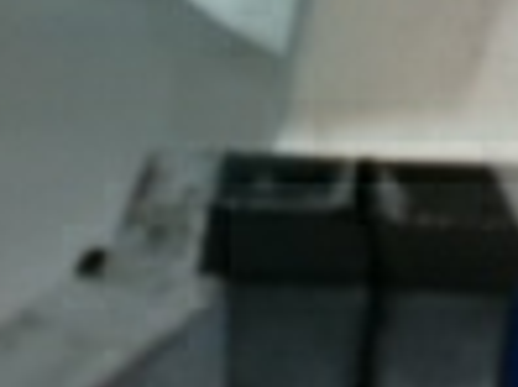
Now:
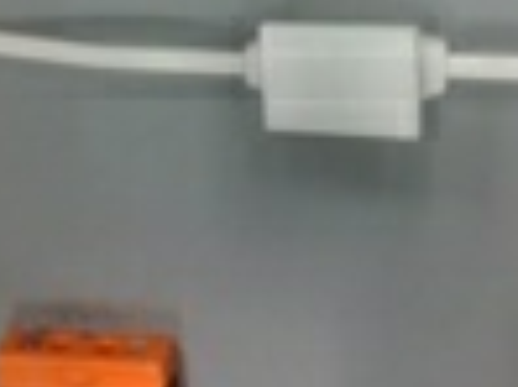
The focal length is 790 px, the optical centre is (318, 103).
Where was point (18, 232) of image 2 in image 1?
out of view
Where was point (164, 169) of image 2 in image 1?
out of view
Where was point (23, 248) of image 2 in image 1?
out of view
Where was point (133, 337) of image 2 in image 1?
out of view
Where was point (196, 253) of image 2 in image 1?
[14, 300]
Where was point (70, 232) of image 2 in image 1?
out of view
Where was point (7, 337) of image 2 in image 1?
out of view
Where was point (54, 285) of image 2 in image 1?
out of view
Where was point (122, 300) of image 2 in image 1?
out of view
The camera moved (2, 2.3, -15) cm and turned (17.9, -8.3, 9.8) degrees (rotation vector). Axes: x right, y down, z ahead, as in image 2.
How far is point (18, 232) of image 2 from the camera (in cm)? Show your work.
Same point in image 1: out of view, so can't triangulate
Depth ≈ 26.3 cm
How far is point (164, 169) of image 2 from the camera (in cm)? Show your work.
Same point in image 1: out of view, so can't triangulate
Depth ≈ 25.3 cm
